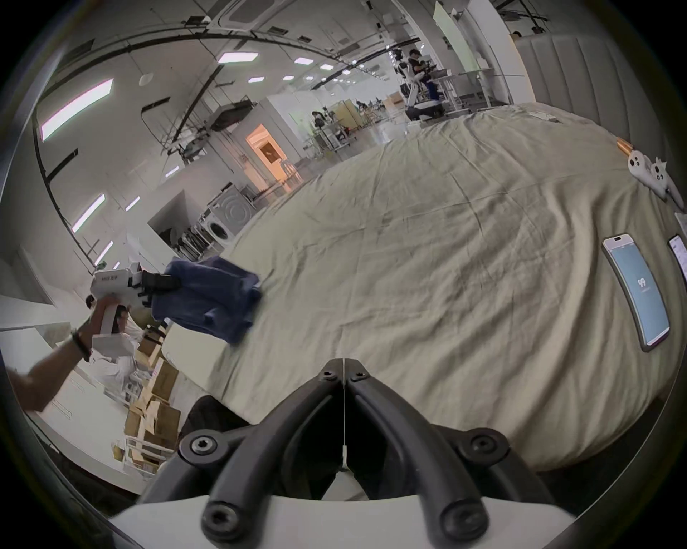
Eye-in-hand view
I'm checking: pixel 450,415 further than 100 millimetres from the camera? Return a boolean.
True

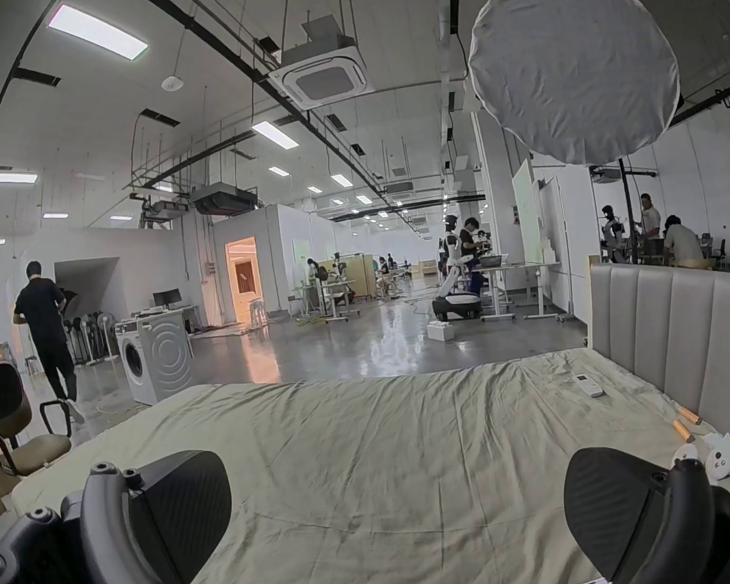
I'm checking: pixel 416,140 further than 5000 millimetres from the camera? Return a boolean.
True

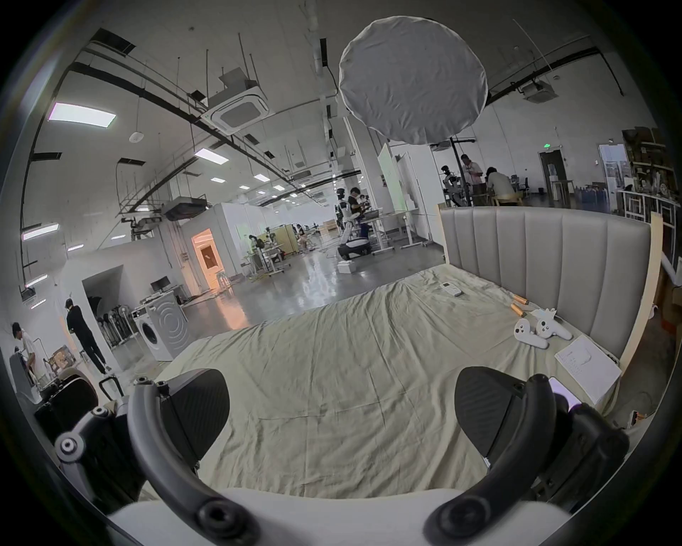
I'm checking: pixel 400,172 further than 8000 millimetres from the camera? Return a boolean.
False

